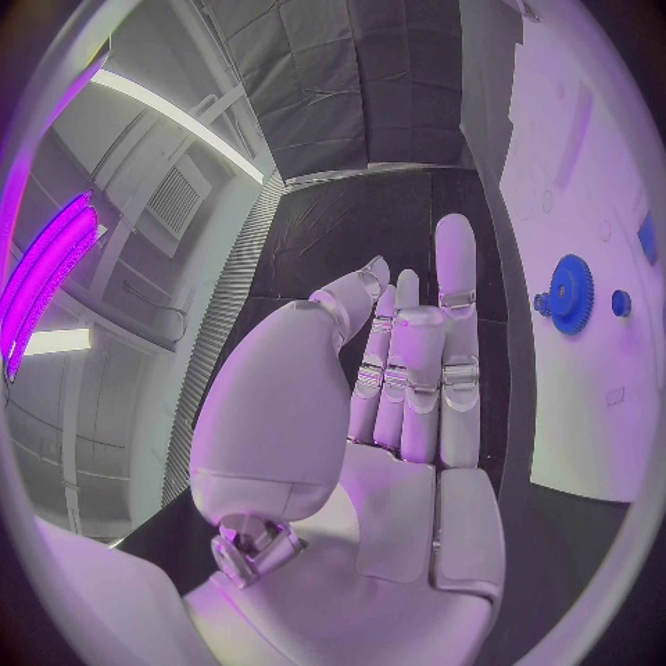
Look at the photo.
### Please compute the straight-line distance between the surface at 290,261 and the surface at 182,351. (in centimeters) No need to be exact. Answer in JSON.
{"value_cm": 119}

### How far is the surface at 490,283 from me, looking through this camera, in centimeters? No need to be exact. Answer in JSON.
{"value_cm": 62}

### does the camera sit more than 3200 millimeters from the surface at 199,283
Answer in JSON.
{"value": false}

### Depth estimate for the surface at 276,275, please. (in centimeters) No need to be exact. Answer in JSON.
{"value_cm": 103}

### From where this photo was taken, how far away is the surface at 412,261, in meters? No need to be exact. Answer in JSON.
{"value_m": 0.75}

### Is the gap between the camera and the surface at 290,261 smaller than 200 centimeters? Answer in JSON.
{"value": true}

